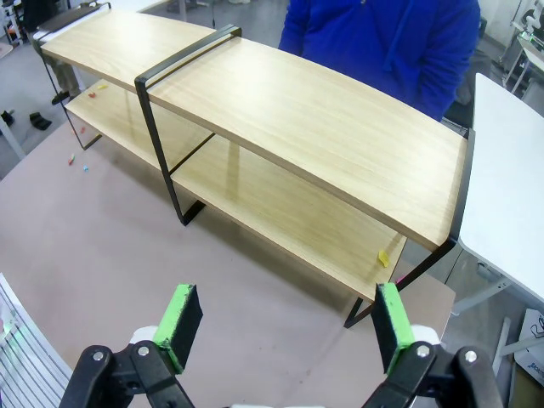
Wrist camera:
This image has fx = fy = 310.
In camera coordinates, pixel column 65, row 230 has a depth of 61 centimeters.
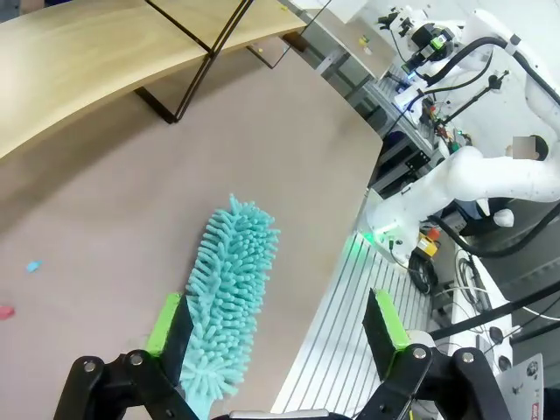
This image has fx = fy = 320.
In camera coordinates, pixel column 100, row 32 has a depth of 31 centimeters.
